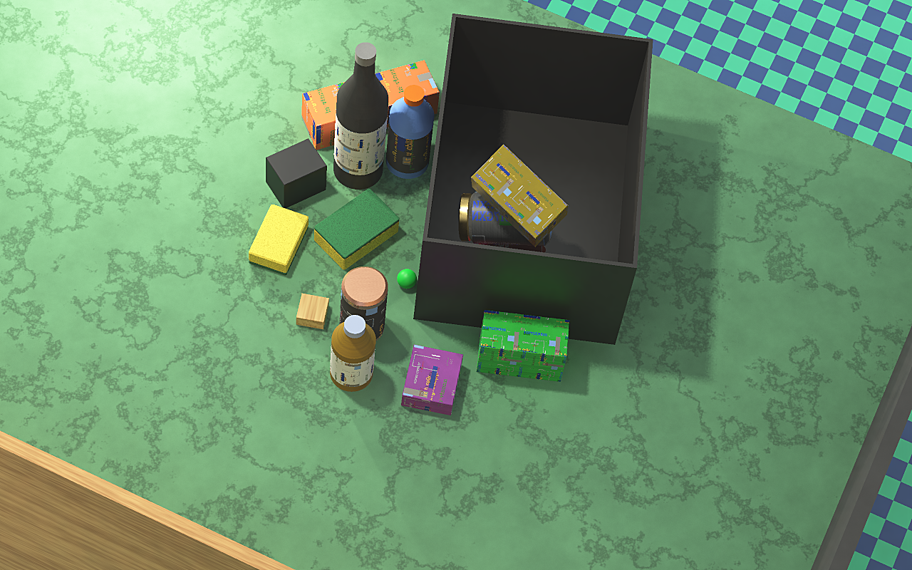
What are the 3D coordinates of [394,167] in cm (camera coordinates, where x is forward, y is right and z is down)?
(329.5, -9.4, -18.0)

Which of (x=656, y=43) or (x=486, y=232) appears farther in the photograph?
(x=656, y=43)

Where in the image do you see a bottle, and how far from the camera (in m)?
(410, 134), 3.207 m

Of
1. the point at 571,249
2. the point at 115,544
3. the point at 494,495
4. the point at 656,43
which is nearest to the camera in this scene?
the point at 115,544

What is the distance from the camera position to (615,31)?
4.24m

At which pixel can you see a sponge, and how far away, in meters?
(356, 229), 3.212 meters

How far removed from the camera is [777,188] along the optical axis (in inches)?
131.98

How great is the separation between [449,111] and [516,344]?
468 mm

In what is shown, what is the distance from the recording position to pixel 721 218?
10.880ft

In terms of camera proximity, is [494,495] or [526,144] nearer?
[494,495]

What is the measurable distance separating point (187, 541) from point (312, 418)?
1.312 feet

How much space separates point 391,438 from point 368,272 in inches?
9.41

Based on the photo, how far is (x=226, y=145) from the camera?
3.32 meters

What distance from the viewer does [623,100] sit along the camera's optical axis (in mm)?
3332

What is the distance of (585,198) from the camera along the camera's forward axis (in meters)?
3.31

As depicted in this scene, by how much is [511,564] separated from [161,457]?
1.685ft

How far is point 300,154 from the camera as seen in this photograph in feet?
10.62

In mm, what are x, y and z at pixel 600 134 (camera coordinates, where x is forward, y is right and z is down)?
(3376, 226, -235)

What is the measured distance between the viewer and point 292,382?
3116mm
